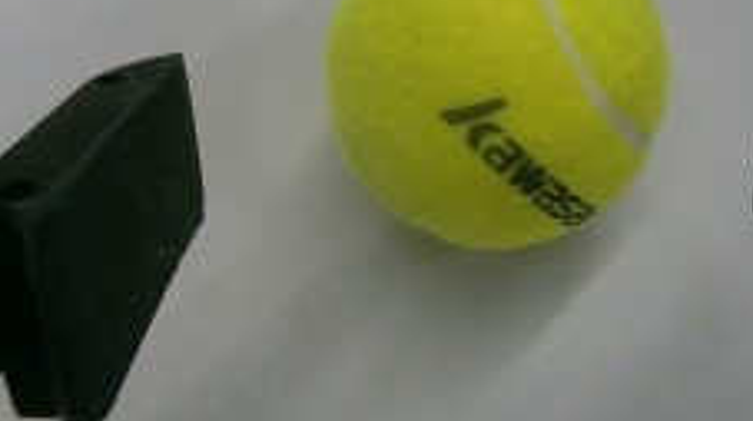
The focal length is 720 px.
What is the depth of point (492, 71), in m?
0.111
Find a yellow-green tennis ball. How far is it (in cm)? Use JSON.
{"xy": [499, 54], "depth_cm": 11.1}
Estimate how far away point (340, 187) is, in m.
0.164
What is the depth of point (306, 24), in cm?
18.3
